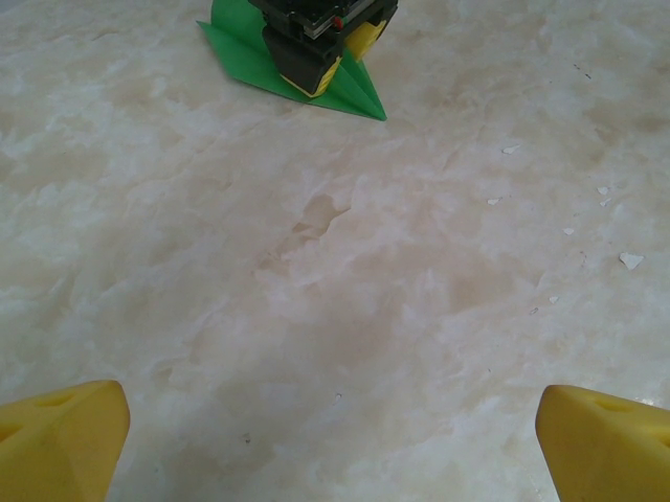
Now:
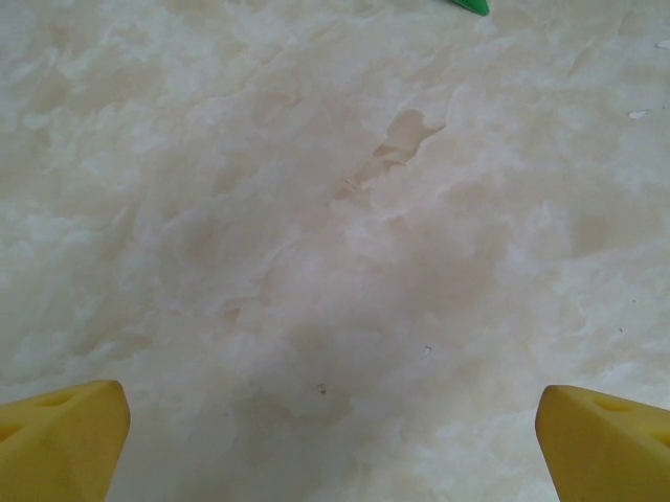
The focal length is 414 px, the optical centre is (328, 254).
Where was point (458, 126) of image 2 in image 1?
[360, 208]
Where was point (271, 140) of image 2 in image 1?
[204, 218]
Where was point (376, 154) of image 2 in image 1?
[294, 230]
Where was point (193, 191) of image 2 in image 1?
[130, 263]
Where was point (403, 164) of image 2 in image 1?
[316, 239]
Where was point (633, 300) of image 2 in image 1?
[497, 345]
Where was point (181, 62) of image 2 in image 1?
[123, 148]
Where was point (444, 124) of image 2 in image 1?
[349, 207]
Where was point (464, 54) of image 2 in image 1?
[364, 151]
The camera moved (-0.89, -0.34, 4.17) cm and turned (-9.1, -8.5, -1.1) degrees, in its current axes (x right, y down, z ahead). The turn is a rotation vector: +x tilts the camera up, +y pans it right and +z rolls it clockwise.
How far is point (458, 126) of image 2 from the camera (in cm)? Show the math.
Match in image 1: (360, 208)
Lens distortion: small
Without the rotation = (360, 208) rotated by (9.1, 8.5, 1.1) degrees = (427, 139)
Disparity in x = 427 - 458 = -31 px
Pixels from centre = 427 - 328 = 99 px
Depth = (focal length * move right - pixels from centre * move ahead) / disparity = (414 * (-0.89) - 99 * 4.17) / (-31) = (-368.46 - 412.83) / (-31) = -781.29 / (-31) = 25.2 cm
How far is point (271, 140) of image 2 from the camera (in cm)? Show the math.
Match in image 1: (204, 218)
Lens distortion: small
Without the rotation = (204, 218) rotated by (9.1, 8.5, 1.1) degrees = (268, 151)
Disparity in y = 151 - 140 = 11 px
Pixels from centre = 151 - 254 = -103 px
Depth = (focal length * move down - pixels from centre * move ahead) / disparity = (414 * (-0.34) - (-103) * 4.17) / 11 = (-140.76 - (-429.51)) / 11 = 288.75 / 11 = 26.2 cm
